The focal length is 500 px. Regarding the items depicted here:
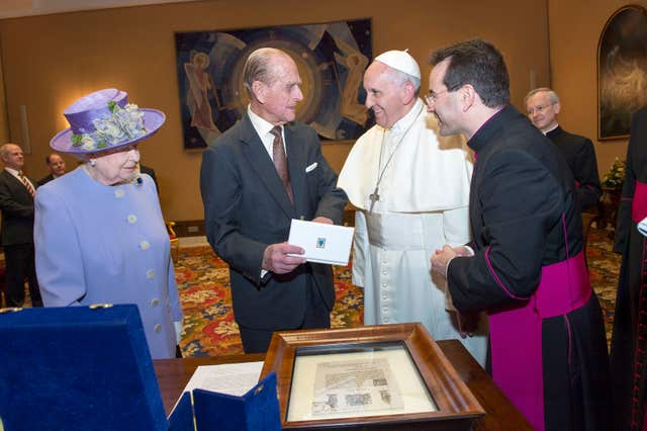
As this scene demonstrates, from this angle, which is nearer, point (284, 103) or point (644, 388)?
point (644, 388)

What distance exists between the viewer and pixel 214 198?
2.33 m

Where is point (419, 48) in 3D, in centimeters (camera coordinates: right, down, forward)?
(192, -336, 1002)

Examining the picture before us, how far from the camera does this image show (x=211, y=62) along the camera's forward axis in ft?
33.2

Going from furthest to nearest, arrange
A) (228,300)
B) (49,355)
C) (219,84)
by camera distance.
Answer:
1. (219,84)
2. (228,300)
3. (49,355)

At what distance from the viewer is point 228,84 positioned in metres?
10.2

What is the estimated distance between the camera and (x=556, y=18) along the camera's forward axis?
9.59 m

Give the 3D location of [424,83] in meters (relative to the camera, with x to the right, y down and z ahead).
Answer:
(2.00, -2.62, 9.93)

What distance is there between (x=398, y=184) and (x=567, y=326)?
1214mm

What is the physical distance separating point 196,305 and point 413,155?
13.1 ft

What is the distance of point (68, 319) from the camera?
0.62 meters

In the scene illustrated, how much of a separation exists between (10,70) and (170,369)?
1131cm

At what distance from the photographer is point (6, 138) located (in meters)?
10.6

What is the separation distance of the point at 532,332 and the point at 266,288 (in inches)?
48.0

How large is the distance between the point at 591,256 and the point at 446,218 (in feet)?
17.9

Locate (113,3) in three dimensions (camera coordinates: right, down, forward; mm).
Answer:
(-4273, -4314, 10180)

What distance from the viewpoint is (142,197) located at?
7.00ft

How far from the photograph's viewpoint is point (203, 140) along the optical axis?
10383mm

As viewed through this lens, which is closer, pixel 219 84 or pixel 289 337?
pixel 289 337

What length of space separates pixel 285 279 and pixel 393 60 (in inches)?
50.4

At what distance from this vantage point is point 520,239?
58.4 inches

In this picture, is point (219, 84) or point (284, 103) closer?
point (284, 103)

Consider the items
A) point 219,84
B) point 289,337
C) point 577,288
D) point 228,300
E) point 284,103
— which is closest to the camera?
point 289,337
